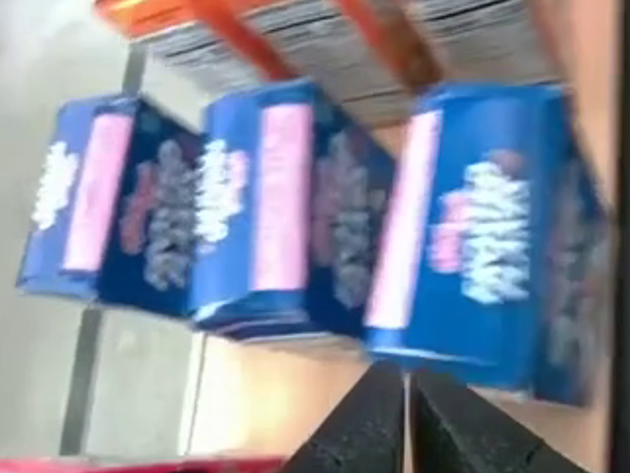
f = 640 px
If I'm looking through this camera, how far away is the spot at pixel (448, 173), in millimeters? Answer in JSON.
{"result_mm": 153}
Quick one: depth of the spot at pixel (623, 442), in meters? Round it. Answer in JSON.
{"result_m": 0.26}
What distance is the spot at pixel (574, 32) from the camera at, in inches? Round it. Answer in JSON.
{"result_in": 11}
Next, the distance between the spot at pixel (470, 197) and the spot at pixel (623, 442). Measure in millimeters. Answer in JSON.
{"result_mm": 179}
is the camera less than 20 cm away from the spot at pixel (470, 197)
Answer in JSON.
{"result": true}
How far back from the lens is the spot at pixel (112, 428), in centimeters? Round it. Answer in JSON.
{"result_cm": 154}
